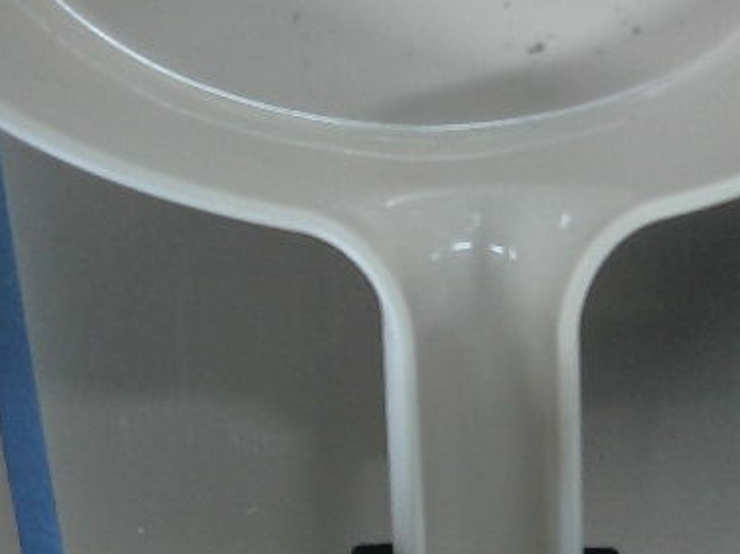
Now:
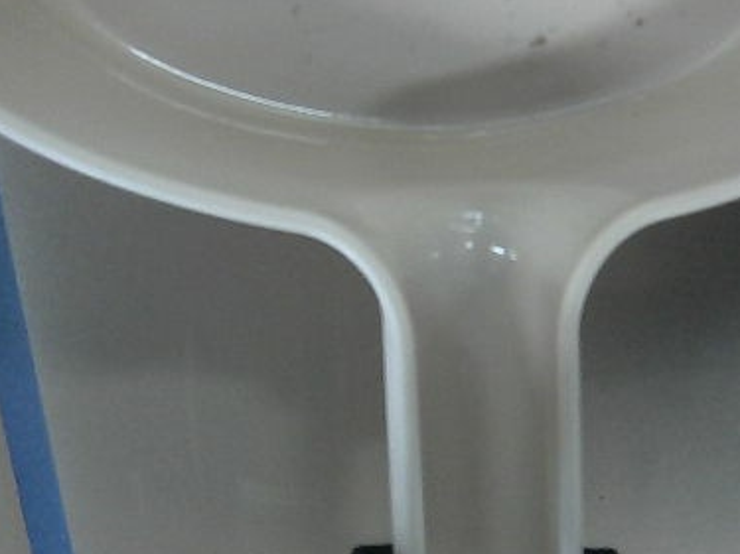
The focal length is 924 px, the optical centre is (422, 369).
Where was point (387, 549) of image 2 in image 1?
on the gripper
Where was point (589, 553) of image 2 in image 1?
on the gripper
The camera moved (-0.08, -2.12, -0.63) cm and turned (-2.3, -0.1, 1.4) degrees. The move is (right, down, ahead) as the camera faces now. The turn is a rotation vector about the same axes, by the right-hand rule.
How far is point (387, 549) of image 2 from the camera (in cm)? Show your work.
Same point in image 1: it moves with the camera, so can't triangulate
Depth by eye ≈ 15.4 cm
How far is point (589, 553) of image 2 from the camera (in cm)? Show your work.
Same point in image 1: it moves with the camera, so can't triangulate
Depth by eye ≈ 15.1 cm
